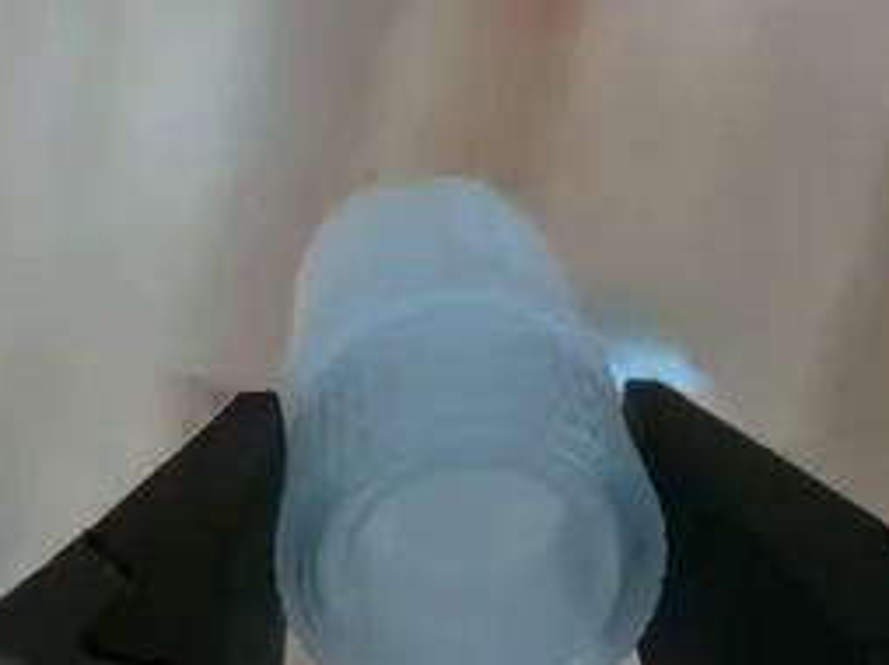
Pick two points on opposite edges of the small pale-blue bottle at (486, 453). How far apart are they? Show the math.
True size ≈ 2.8 cm
Opposite edges: (288, 453), (638, 453)
Apparent size = 638 - 288 = 350 px
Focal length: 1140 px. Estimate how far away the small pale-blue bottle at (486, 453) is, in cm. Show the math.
Depth = focal length · true size / apparent size = 1140 · 2.8 / 350 = 9.1 cm
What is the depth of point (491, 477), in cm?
8.7
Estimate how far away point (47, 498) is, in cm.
32.2
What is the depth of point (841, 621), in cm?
6.3
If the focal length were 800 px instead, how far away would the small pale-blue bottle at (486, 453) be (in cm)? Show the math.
Depth = focal length · true size / apparent size = 800 · 2.8 / 350 = 6.4 cm
